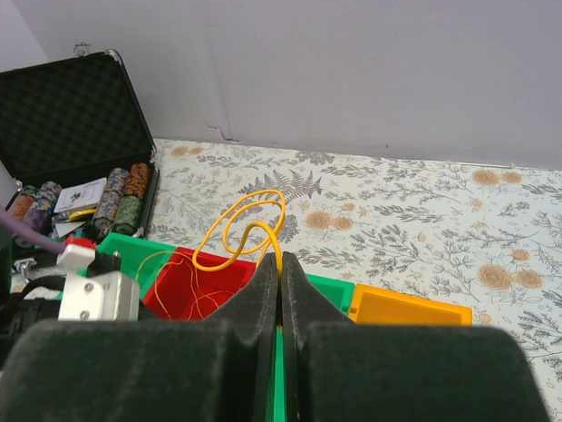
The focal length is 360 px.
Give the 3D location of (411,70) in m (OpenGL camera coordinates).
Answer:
(0.208, 0.224, -0.566)

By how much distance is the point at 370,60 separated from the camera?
1.894 feet

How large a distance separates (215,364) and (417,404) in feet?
0.060

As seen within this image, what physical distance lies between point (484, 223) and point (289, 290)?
518 mm

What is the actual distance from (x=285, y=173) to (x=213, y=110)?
0.218 m

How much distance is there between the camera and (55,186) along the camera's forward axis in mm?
710

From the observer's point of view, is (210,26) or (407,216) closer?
(407,216)

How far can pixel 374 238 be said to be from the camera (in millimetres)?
538

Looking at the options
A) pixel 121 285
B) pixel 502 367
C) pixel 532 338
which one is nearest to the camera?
pixel 502 367

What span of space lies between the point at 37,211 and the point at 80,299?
0.527 metres

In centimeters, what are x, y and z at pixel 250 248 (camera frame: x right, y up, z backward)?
(-4.8, -5.9, -56.3)

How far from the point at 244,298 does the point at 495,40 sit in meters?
0.575

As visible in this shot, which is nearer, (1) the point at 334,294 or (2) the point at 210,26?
(1) the point at 334,294

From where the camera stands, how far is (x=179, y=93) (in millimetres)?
753

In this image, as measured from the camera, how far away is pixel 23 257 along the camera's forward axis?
58.1 centimetres

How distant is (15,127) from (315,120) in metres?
0.574

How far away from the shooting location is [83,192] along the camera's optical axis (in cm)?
69.3

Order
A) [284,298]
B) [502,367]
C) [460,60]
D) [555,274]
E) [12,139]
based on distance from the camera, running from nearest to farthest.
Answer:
[502,367] → [284,298] → [555,274] → [460,60] → [12,139]

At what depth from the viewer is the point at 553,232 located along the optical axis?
49.3cm

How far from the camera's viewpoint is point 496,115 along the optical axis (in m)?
0.570

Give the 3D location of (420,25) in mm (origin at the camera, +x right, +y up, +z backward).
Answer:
(204, 271, -518)

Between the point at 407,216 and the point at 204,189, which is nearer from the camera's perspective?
the point at 407,216

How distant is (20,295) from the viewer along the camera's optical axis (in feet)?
0.969
